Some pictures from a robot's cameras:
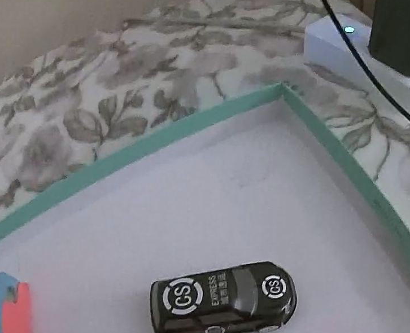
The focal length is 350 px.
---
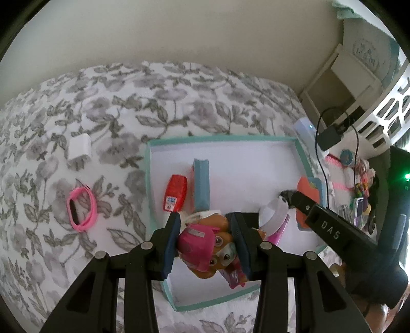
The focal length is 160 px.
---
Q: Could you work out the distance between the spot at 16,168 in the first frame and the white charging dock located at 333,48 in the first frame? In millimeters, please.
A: 282 millimeters.
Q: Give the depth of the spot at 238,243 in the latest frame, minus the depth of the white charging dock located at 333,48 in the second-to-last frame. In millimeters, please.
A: -168 millimeters.
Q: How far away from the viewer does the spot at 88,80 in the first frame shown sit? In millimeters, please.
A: 336 millimeters.
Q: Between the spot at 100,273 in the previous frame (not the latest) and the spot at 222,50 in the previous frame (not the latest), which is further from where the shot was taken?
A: The spot at 222,50 in the previous frame (not the latest).
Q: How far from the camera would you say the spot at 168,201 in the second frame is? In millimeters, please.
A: 193 millimeters.
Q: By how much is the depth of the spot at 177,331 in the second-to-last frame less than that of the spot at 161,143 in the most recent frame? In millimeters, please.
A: 69 millimeters.
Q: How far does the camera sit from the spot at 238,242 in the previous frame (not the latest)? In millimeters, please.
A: 191 millimeters.
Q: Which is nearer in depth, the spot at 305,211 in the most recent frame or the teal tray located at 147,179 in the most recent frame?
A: The spot at 305,211 in the most recent frame.
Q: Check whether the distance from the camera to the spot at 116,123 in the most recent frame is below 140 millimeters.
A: No.
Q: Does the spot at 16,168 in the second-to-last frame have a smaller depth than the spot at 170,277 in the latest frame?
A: No.
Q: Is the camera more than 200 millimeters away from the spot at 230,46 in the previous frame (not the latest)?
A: Yes.
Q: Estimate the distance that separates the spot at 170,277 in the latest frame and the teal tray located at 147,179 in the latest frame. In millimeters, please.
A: 133 millimeters.
